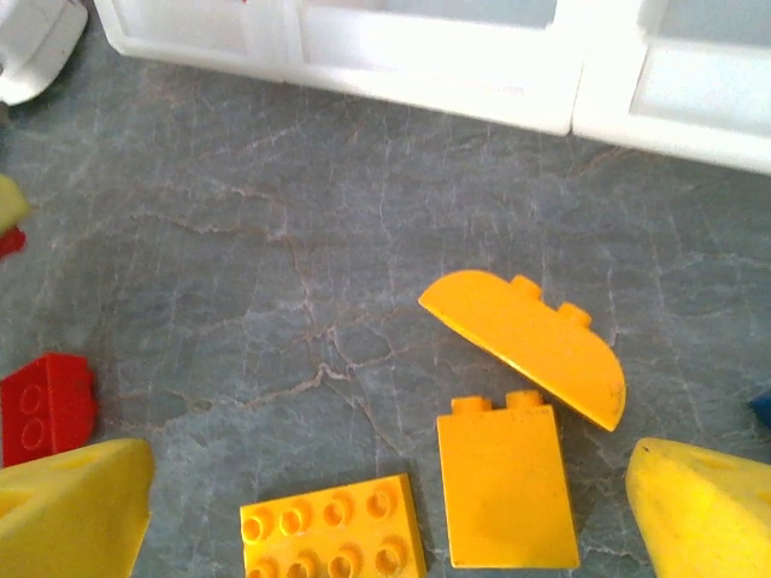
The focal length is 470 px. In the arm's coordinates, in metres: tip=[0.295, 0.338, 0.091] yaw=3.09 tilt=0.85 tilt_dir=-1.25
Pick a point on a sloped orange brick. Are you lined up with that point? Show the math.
Sloped orange brick: at (505, 483)
Where the gripper would land if lowered straight down: (448, 456)
Error right in the picture ≈ 0.015 m
Error up in the picture ≈ -0.006 m
Picture right, in the arm's axes = (cos(yaw), sin(yaw)) = (cos(3.09), sin(3.09)) = (-0.999, 0.052)
Picture up, in the arm's axes = (-sin(yaw), cos(yaw)) = (-0.052, -0.999)
Move = error right × picture right + error up × picture up = 0.015 × (-0.999, 0.052) + (-0.006) × (-0.052, -0.999) = (-0.015, 0.007) m
Target = tip + move = (0.295, 0.338) + (-0.015, 0.007) = (0.280, 0.345) m
Distance to move = √((-0.015)² + 0.007²) = 0.017 m
Lined up (within 0.02 m)? 0.017 < 0.02, so yes
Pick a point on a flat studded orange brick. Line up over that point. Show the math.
Flat studded orange brick: at (331, 530)
Where the gripper would land if lowered straight down: (448, 456)
Error right in the picture ≈ -0.047 m
Error up in the picture ≈ -0.024 m
Picture right, in the arm's axes = (cos(yaw), sin(yaw)) = (cos(3.09), sin(3.09)) = (-0.999, 0.052)
Picture up, in the arm's axes = (-sin(yaw), cos(yaw)) = (-0.052, -0.999)
Move = error right × picture right + error up × picture up = -0.047 × (-0.999, 0.052) + (-0.024) × (-0.052, -0.999) = (0.048, 0.022) m
Target = tip + move = (0.295, 0.338) + (0.048, 0.022) = (0.343, 0.360) m
Distance to move = √(0.048² + 0.022²) = 0.053 m
Lined up already (within 0.02 m)? 0.053 ≥ 0.02, so no
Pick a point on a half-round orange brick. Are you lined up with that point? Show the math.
Half-round orange brick: at (530, 343)
Where the gripper would land if lowered straight down: (448, 456)
Error right in the picture ≈ 0.025 m
Error up in the picture ≈ 0.029 m
Picture right, in the arm's axes = (cos(yaw), sin(yaw)) = (cos(3.09), sin(3.09)) = (-0.999, 0.052)
Picture up, in the arm's axes = (-sin(yaw), cos(yaw)) = (-0.052, -0.999)
Move = error right × picture right + error up × picture up = 0.025 × (-0.999, 0.052) + 0.029 × (-0.052, -0.999) = (-0.026, -0.028) m
Target = tip + move = (0.295, 0.338) + (-0.026, -0.028) = (0.269, 0.310) m
Distance to move = √((-0.026)² + (-0.028)²) = 0.038 m
Lined up (within 0.02 m)? 0.038 ≥ 0.02, so no
